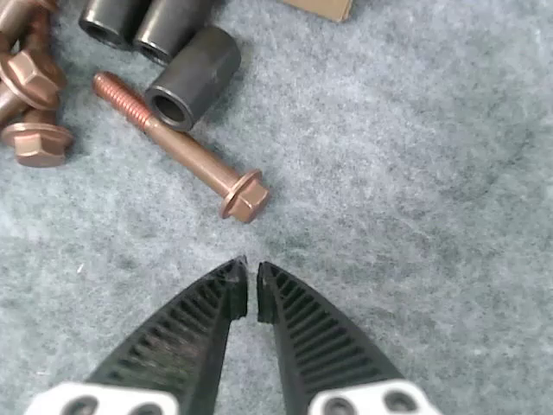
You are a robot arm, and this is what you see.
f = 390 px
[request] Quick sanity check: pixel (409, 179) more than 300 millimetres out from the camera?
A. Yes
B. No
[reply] B
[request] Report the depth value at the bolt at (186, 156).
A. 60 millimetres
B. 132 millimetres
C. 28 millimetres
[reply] B
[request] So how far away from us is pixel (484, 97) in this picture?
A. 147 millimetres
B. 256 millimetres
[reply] A
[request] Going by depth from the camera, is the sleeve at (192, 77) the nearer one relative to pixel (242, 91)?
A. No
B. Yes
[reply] B
